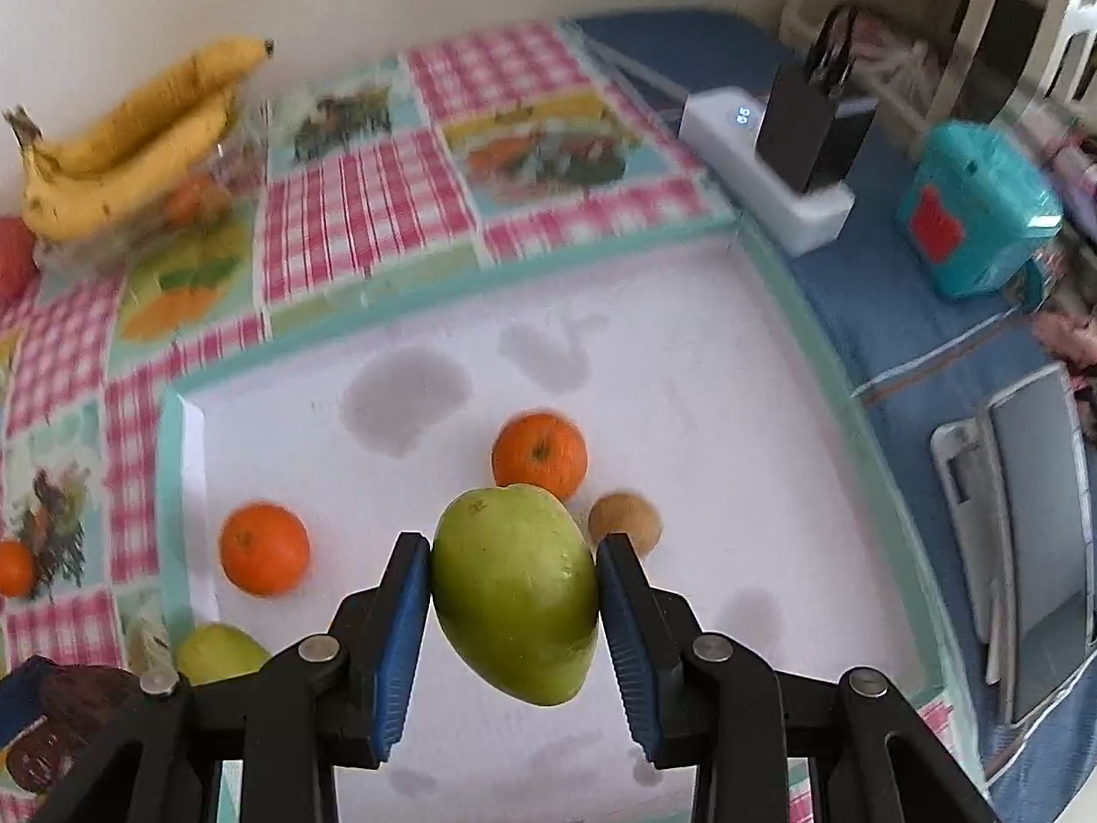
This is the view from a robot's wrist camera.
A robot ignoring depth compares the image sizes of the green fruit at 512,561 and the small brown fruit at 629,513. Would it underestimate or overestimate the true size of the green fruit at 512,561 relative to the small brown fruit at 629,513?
overestimate

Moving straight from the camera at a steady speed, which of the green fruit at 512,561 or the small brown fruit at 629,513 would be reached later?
the small brown fruit

